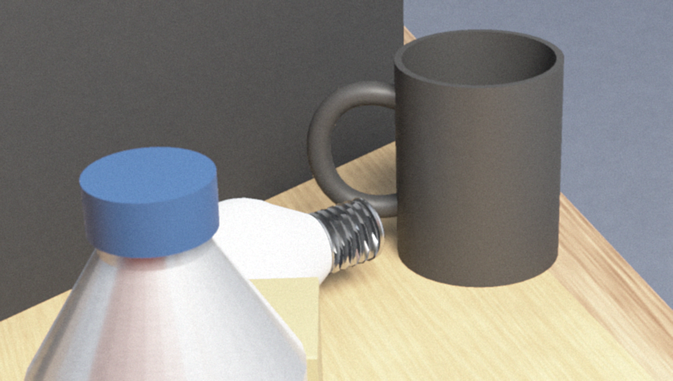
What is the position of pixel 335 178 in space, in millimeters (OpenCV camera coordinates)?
(0, -5, 646)

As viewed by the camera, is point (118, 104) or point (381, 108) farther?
point (381, 108)

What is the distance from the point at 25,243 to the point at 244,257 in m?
0.102

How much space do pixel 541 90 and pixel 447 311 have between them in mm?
94

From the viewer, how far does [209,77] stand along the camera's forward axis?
66.4 cm

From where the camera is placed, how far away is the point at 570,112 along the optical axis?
10.137ft

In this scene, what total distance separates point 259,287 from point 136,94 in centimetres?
14.5

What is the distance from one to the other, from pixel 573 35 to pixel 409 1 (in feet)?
1.492

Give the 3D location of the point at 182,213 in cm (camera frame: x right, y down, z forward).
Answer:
(-3.3, 0.5, 33.3)

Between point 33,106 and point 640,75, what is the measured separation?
2770mm

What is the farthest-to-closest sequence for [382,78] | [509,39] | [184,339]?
[382,78] → [509,39] → [184,339]

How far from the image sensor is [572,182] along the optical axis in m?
2.792

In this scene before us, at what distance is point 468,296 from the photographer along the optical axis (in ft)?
2.046

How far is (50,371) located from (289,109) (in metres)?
0.369

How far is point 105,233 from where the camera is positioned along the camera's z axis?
1.099ft

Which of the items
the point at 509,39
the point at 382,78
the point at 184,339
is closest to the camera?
the point at 184,339

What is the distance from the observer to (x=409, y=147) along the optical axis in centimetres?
62.1

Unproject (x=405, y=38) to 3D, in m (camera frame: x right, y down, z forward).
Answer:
(0.040, -0.088, 0.906)

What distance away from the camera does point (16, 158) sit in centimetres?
60.1

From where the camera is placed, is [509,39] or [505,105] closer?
[505,105]

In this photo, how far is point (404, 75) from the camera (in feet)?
2.005

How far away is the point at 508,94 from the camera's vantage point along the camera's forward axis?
596 millimetres
